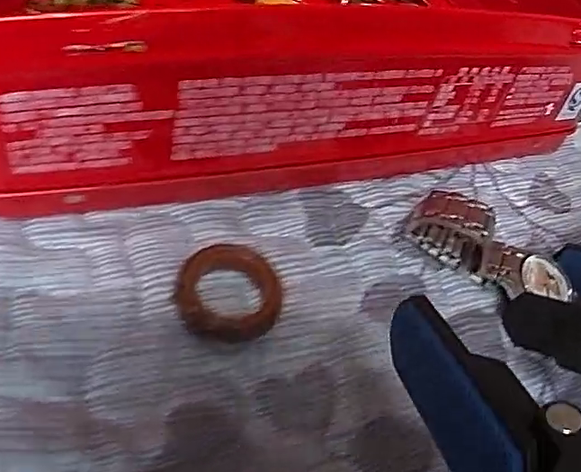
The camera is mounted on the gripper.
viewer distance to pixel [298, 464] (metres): 0.132
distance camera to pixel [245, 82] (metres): 0.135
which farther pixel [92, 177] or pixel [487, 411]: pixel [92, 177]
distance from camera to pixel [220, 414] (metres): 0.134
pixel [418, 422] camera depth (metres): 0.146
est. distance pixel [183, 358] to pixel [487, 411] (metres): 0.083
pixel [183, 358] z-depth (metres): 0.140
